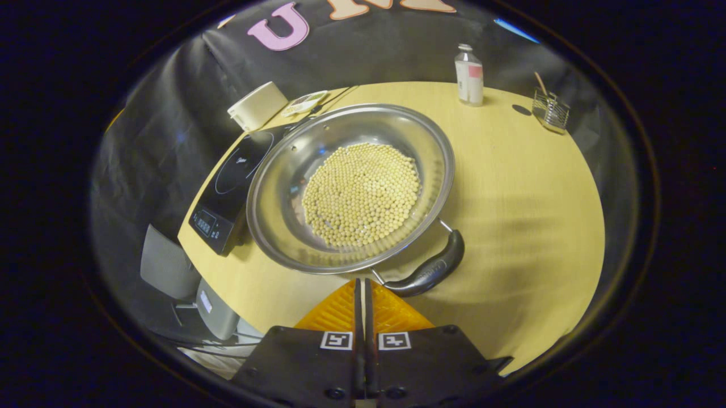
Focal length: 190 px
spatial distance the surface at (370, 195) to the wide shiny steel pot seen at (351, 187): 3.3 cm
spatial distance the surface at (396, 226) to the flat black induction cooktop seen at (229, 184): 33.0 cm
spatial distance the surface at (325, 284) to the surface at (472, 220): 20.5 cm
spatial distance the surface at (402, 174) to the surface at (209, 213): 37.5 cm
the surface at (402, 174) depth value: 24.1 cm
more distant: the surface at (396, 226) or the wide shiny steel pot seen at (351, 187): The wide shiny steel pot seen at (351, 187)
farther object (the flat black induction cooktop seen at (229, 184) | the surface at (472, 220)): The flat black induction cooktop seen at (229, 184)
camera-to-surface at (370, 195) distance: 24.4 cm
